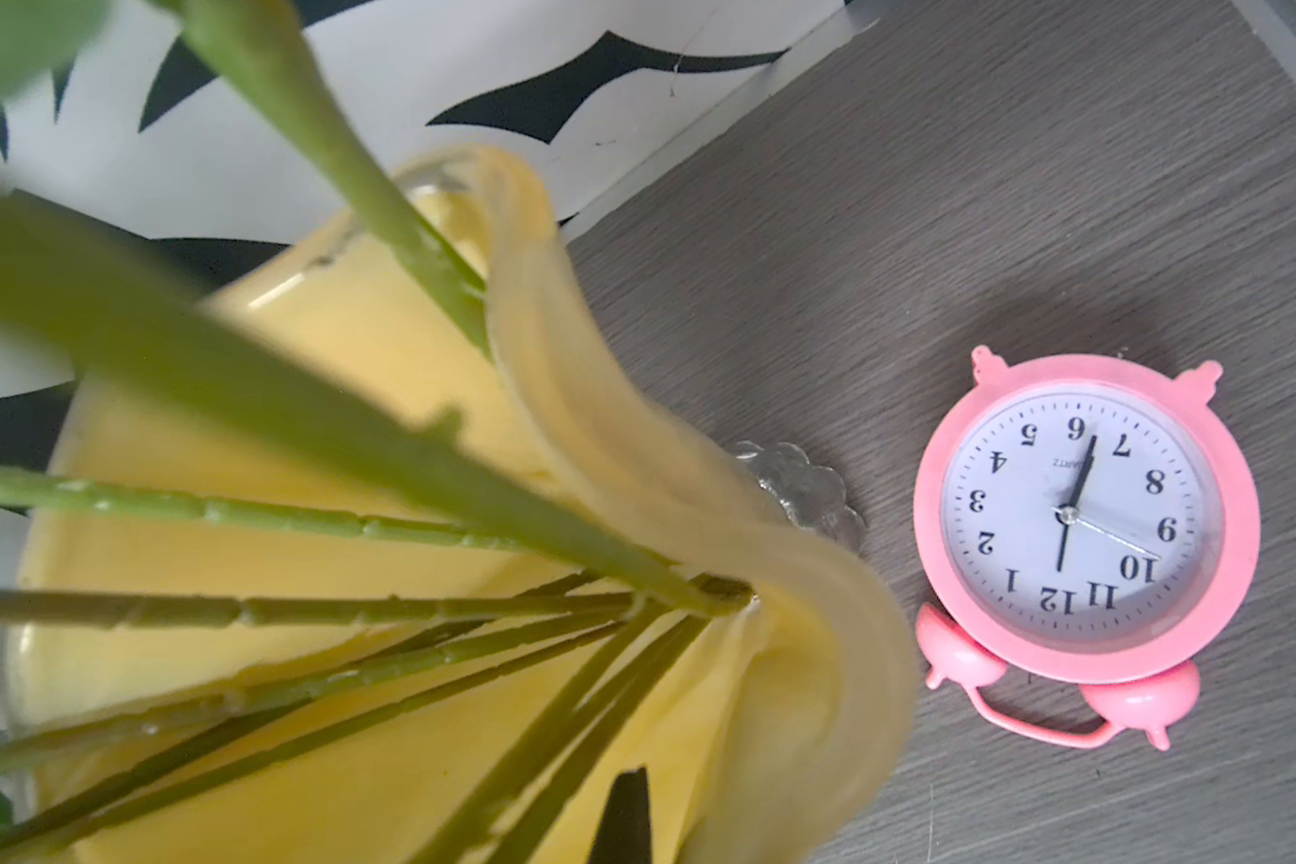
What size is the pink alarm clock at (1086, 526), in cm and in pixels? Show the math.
True size ≈ 13.8 cm
Endpoints: (1071, 746), (1098, 356)
Apparent size = √((1098 − 1071)² + (746 − 356)²) = 391 px
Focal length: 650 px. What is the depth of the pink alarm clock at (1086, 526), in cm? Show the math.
Depth = focal length × true size ÷ apparent size = 650 × 13.8 ÷ 391 = 22.9 cm
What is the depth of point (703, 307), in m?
0.34
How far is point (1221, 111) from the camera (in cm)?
25.9
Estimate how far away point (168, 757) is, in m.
0.11
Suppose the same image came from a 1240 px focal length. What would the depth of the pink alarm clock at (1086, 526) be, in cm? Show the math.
Depth = focal length × true size ÷ apparent size = 1240 × 13.8 ÷ 391 = 43.8 cm
